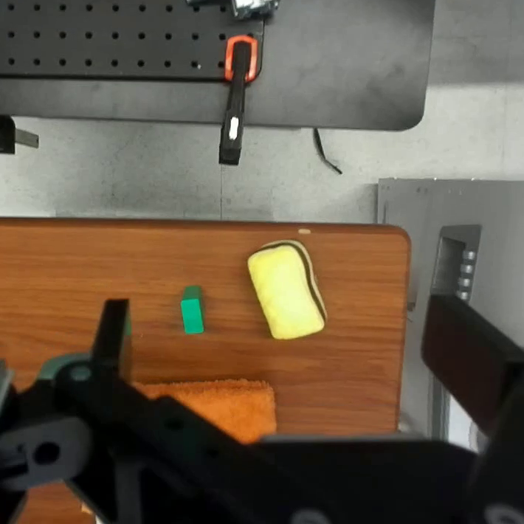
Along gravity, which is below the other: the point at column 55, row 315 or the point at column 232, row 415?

point at column 55, row 315

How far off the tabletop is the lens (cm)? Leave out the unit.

49.1

